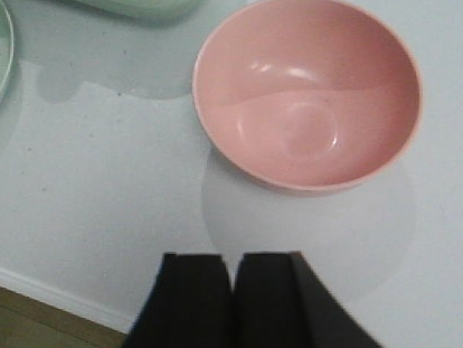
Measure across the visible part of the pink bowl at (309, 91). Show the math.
Real size ≈ 12.3 cm
Edges: (235, 164), (377, 21)
Size in pixels = sqrt((377 - 235)^2 + (164 - 21)^2) = 202 px
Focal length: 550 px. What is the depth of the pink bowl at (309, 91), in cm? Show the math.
Distance = focal length * real size / size in pixels = 550 * 12.3 / 202 = 33.5 cm
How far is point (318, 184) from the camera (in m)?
0.34
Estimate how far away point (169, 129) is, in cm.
37.6
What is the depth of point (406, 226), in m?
0.35
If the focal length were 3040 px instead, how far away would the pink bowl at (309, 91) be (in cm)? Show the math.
Distance = focal length * real size / size in pixels = 3040 * 12.3 / 202 = 185.1 cm
